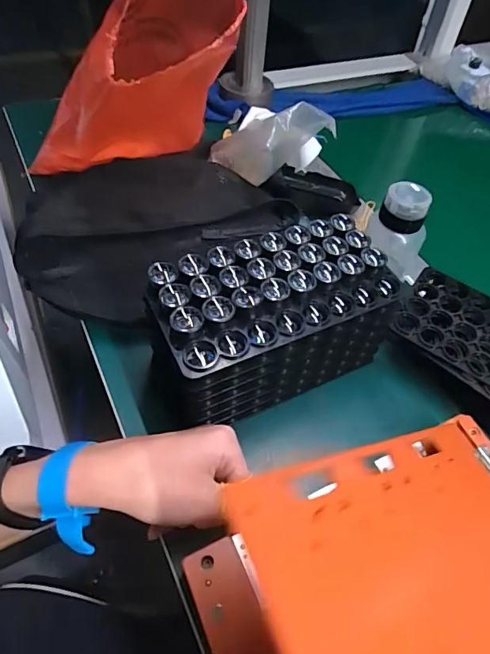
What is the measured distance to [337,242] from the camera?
0.365m

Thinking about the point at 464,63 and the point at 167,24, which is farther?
the point at 464,63

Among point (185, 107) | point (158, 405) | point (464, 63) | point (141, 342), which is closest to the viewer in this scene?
point (158, 405)

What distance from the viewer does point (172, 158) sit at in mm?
525

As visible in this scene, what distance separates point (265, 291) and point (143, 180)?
0.861ft

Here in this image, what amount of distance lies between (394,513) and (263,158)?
43.9 centimetres

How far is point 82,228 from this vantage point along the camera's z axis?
1.549 feet

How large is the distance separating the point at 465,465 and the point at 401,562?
0.115m

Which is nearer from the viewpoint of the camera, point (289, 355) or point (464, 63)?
point (289, 355)

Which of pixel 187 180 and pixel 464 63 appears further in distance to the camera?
pixel 464 63

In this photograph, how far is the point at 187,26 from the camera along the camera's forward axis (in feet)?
1.632

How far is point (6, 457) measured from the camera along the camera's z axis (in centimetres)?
31.8

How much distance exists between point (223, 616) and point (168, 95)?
1.695ft

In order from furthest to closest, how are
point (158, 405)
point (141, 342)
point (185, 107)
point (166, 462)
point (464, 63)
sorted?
point (464, 63) > point (185, 107) > point (141, 342) > point (158, 405) > point (166, 462)

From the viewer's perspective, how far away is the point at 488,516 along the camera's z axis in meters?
0.294

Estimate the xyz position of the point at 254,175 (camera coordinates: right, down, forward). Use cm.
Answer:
(1.4, -20.3, 58.4)

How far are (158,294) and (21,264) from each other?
0.746 feet

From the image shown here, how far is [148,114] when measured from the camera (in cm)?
55.6

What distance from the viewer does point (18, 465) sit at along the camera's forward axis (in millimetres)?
313

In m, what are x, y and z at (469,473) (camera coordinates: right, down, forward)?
(0.164, 0.107, 0.317)

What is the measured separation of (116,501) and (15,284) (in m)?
0.573

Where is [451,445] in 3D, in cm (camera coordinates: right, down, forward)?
(15.7, 8.9, 32.9)

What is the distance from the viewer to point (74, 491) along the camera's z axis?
28.9 cm
